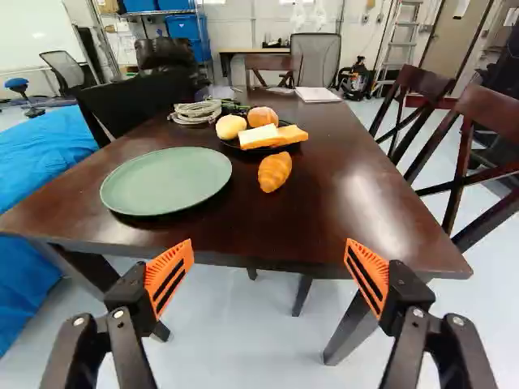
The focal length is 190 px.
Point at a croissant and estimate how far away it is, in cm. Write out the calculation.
Position in the image: (275, 172)
Opposite edges: (257, 178), (291, 166)
Apparent size = sqrt((291 - 257)**2 + (178 - 166)**2) = 36 px
Physical size ~ 7.9 cm
Depth = focal length * physical size / apparent size = 190 * 7.9 / 36 = 41.7 cm
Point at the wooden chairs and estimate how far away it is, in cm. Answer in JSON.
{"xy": [418, 85], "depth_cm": 76.9}
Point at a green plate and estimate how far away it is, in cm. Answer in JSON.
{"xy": [166, 181], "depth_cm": 41.7}
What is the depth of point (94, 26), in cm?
304.3
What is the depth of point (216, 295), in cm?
94.6
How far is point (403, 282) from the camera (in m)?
0.116
